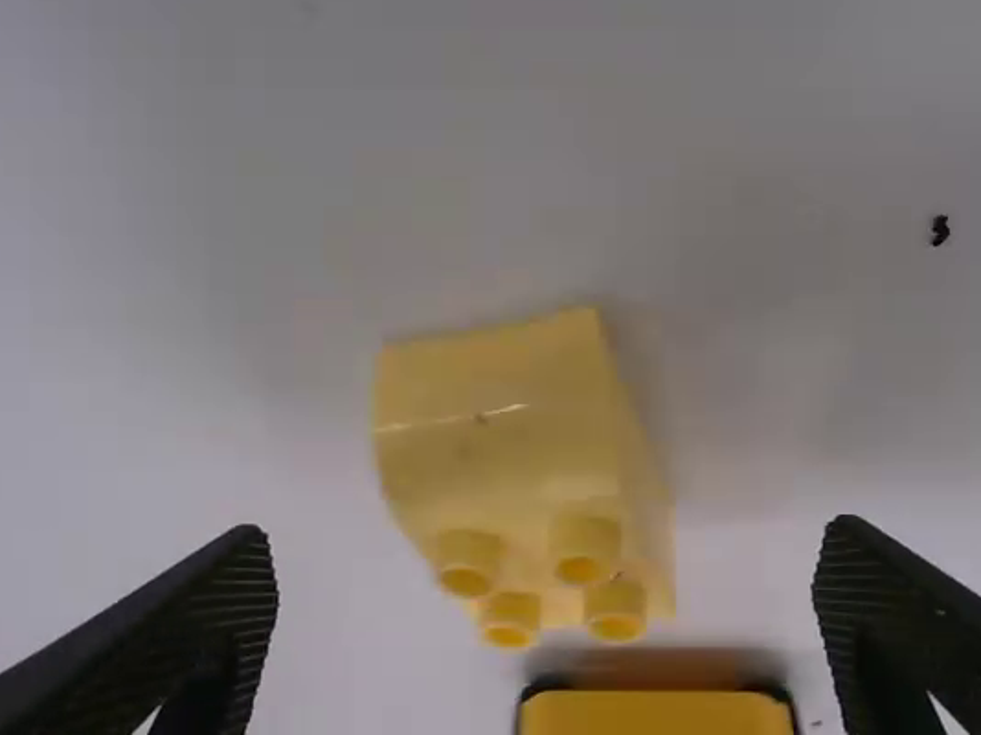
Measure the sideways offset of the paler yellow block at pixel 509,460 from the jaws. I need it in centimeters. Just the number. Use signs: + is left. -> 0.5
